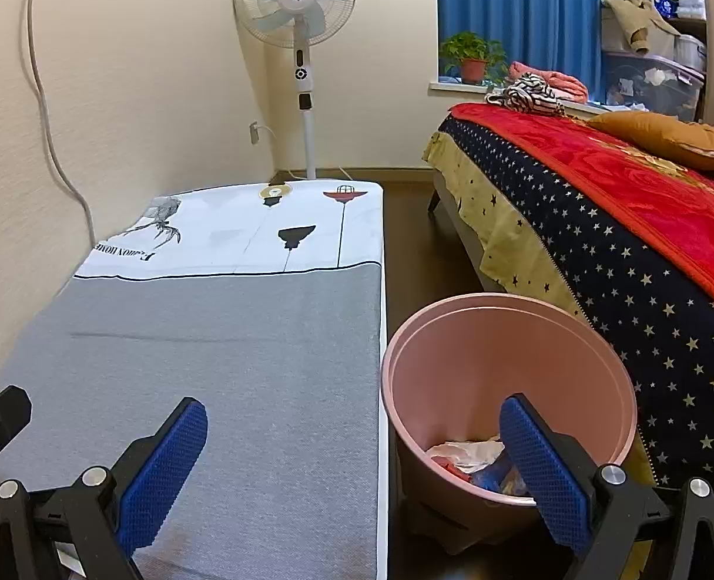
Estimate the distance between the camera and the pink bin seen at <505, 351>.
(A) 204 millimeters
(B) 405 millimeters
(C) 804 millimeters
(B) 405 millimeters
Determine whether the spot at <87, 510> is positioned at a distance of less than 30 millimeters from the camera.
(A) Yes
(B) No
(B) No
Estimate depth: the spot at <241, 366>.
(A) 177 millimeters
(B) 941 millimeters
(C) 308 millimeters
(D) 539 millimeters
(C) 308 millimeters
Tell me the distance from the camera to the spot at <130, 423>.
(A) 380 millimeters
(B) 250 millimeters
(B) 250 millimeters
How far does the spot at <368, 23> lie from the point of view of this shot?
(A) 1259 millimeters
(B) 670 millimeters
(A) 1259 millimeters
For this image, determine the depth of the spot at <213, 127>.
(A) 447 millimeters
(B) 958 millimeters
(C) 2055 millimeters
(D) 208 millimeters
(B) 958 millimeters
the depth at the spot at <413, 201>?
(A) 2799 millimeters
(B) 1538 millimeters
(B) 1538 millimeters
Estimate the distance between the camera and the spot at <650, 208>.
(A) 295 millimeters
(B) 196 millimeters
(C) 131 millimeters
(A) 295 millimeters
